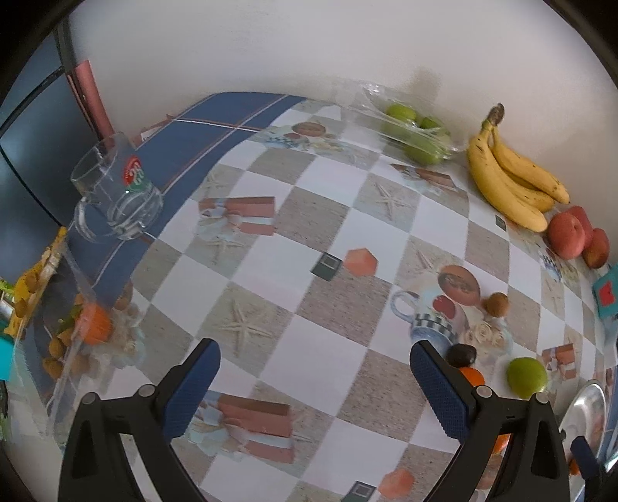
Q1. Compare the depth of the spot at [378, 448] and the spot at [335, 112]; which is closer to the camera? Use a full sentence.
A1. Of the spot at [378, 448] and the spot at [335, 112], nearest the camera position is the spot at [378, 448].

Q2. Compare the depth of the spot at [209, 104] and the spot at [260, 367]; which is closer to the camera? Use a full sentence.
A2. Of the spot at [209, 104] and the spot at [260, 367], nearest the camera position is the spot at [260, 367].

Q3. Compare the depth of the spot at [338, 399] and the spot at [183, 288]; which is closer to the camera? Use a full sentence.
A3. Of the spot at [338, 399] and the spot at [183, 288], nearest the camera position is the spot at [338, 399].

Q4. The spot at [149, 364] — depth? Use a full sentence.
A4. By my estimate, the spot at [149, 364] is 169 mm from the camera.

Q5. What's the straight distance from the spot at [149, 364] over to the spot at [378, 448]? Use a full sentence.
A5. Between the spot at [149, 364] and the spot at [378, 448], the distance is 210 mm.

